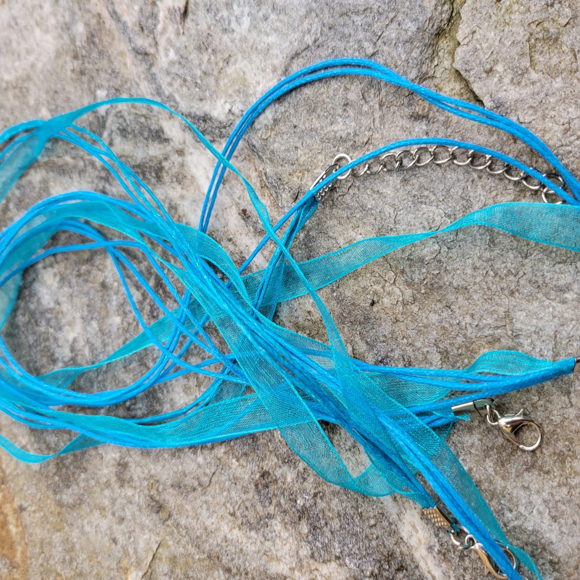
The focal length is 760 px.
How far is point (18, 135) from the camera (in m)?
0.218
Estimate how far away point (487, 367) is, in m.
0.172
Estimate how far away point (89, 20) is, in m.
0.213
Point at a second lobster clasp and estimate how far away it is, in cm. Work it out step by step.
Location: (502, 420)
Endpoints: (455, 405), (541, 439)
Span in the image = sqrt((541 - 455)**2 + (439 - 405)**2) = 92 px
Physical span ~ 2.1 cm
Depth = focal length * physical span / span in the image = 760 * 2.1 / 92 = 17.3 cm
